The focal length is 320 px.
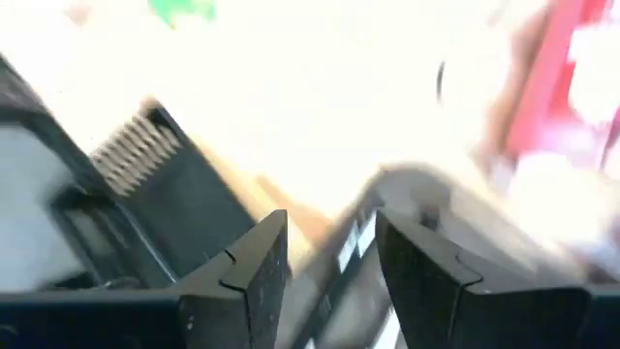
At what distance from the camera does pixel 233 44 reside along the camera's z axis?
10.56 inches

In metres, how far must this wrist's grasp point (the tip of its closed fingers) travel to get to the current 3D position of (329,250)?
0.141

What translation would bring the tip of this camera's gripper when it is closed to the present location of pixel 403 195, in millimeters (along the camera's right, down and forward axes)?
(61, -2, 128)

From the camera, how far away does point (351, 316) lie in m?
0.238

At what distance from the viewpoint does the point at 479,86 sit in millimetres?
233

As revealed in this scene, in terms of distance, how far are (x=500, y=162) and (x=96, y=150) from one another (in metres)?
0.334

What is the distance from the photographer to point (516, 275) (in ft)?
0.212

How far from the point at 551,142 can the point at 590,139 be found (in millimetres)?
22

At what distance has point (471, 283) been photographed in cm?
6.1

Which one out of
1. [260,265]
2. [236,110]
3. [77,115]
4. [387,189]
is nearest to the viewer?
[260,265]

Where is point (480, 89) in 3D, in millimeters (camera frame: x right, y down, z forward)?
(128, -62, 233)

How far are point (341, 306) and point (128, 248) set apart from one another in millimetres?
173

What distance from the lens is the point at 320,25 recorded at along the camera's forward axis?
10.12 inches

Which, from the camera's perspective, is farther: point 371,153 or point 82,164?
point 82,164

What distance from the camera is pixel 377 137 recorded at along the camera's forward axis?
24.4cm

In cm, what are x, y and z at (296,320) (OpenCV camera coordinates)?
(-0.9, 11.5, 24.5)

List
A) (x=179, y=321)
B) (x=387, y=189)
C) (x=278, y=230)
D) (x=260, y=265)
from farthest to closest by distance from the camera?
(x=387, y=189) → (x=278, y=230) → (x=260, y=265) → (x=179, y=321)

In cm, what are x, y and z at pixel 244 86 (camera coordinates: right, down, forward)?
(-5.4, -7.2, 26.5)

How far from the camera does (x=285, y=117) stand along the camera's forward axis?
257 millimetres

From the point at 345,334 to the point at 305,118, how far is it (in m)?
0.170

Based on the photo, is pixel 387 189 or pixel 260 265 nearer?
pixel 260 265

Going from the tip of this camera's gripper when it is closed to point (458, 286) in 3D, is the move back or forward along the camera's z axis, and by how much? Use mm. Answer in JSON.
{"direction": "back", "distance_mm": 46}

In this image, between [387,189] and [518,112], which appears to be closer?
[518,112]

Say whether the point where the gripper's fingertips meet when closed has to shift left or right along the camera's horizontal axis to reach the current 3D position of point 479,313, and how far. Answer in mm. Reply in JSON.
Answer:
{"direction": "right", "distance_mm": 21}

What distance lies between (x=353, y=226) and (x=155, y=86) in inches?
8.24

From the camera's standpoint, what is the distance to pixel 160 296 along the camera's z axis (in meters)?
0.036

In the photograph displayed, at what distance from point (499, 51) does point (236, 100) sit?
0.207 metres
